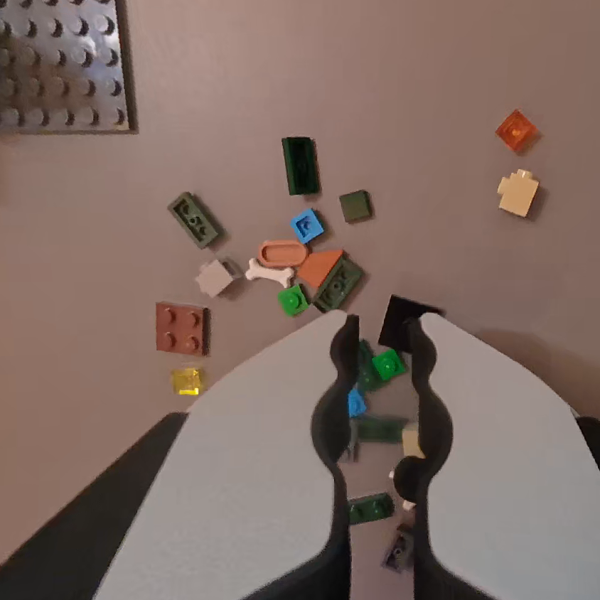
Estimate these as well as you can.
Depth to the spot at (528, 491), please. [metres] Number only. 0.074
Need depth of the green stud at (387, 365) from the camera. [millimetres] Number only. 175
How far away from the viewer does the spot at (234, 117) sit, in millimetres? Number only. 182
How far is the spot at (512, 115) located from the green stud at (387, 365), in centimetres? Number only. 7.9
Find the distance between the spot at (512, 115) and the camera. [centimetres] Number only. 15.5
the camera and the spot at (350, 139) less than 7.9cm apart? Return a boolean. false
